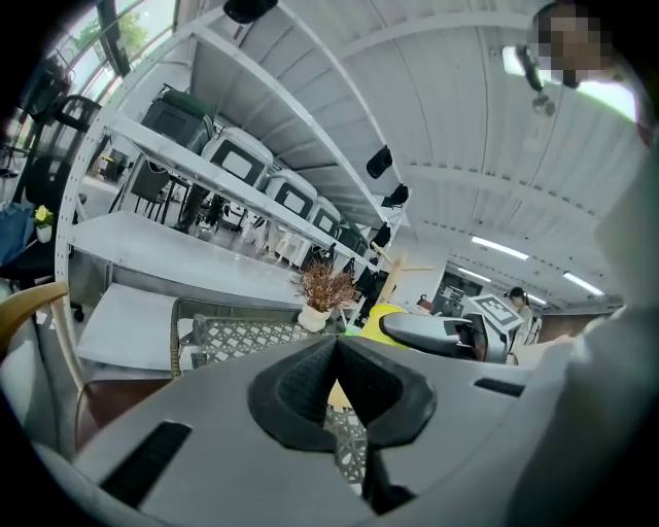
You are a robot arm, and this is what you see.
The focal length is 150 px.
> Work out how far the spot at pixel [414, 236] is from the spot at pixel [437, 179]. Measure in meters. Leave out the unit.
2.8
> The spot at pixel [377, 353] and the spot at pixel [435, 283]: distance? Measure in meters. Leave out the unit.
4.9
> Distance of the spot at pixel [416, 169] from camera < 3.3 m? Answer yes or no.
Yes
